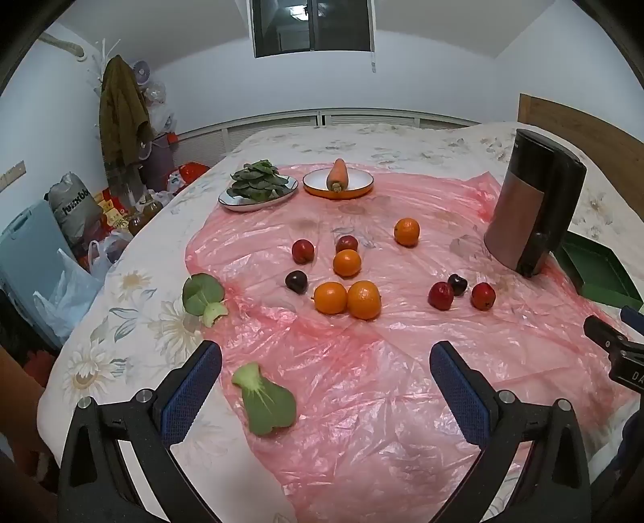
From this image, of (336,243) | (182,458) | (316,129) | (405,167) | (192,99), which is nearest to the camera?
(182,458)

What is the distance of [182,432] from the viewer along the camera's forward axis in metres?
0.062

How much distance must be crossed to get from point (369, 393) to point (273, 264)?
225 mm

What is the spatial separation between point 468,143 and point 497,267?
100.6 centimetres

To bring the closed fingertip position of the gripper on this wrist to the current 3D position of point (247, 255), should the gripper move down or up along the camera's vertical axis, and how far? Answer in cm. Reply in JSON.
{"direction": "up", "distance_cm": 5.9}

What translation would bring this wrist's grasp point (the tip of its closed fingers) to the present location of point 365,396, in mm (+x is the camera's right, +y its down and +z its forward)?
(38, 76, 67)

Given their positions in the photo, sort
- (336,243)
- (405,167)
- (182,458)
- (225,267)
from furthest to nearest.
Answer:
(405,167), (336,243), (225,267), (182,458)

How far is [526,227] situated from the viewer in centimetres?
30.2

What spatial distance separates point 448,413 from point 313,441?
11.9cm

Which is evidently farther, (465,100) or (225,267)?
(465,100)

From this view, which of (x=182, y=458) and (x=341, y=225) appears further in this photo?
(x=341, y=225)

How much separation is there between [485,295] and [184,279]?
430mm

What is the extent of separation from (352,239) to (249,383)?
0.248 meters

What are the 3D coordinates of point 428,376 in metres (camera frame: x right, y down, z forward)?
(0.099, 0.099, 0.204)

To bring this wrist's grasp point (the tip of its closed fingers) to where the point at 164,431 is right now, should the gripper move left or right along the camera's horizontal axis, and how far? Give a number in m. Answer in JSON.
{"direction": "left", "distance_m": 0.048}

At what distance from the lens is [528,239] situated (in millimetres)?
306

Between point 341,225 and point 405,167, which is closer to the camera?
point 341,225

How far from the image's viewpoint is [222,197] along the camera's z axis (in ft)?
1.754

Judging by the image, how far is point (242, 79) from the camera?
145.1 centimetres

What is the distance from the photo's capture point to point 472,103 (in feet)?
4.919

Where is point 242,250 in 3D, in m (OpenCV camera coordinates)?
(-0.129, -0.033, 0.378)

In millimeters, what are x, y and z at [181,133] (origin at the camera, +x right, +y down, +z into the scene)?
(-1257, -1220, 1678)

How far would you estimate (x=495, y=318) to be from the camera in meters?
0.252

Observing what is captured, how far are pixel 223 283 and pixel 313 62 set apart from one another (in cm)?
195.4

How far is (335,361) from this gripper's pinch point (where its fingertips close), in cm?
11.4

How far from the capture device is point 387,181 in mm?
589

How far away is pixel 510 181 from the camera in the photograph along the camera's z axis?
1.013ft
